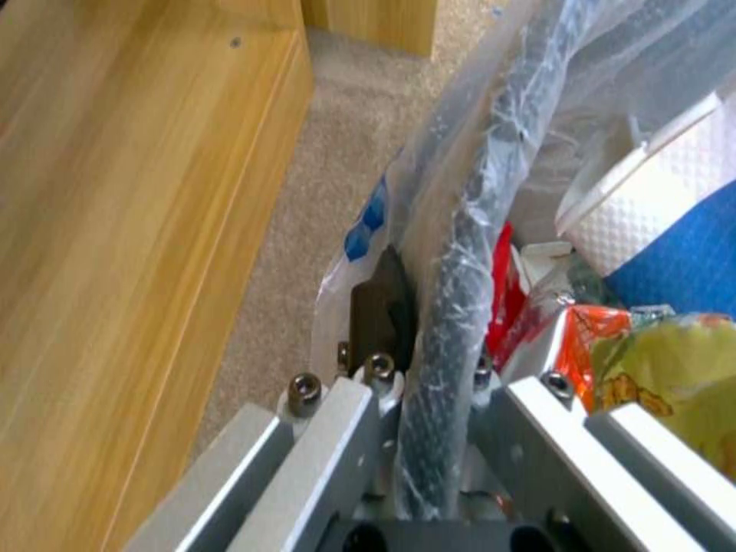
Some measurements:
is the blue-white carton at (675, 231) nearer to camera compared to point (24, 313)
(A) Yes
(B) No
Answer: A
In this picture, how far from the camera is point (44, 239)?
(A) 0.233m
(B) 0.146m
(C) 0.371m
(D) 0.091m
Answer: C
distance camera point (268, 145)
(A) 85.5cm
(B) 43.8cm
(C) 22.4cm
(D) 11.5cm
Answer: B
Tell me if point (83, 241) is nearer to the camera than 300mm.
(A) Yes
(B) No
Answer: B
